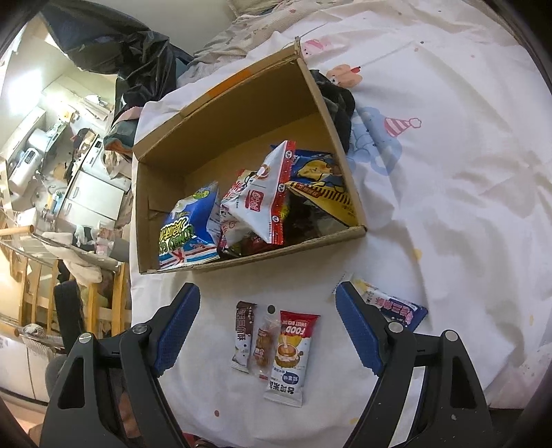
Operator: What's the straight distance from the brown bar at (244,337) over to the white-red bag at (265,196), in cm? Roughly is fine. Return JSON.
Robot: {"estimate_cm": 17}
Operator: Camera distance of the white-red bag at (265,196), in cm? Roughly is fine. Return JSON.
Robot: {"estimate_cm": 18}
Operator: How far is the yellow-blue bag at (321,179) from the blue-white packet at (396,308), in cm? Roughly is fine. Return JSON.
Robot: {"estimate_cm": 13}
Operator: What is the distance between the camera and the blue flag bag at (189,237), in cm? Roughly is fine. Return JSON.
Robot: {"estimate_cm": 21}
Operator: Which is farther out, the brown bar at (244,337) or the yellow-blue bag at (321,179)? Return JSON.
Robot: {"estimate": "brown bar"}
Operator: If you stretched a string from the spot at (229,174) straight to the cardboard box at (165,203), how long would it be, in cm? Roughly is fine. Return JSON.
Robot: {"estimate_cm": 12}
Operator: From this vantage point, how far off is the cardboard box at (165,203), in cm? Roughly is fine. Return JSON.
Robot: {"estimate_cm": 32}
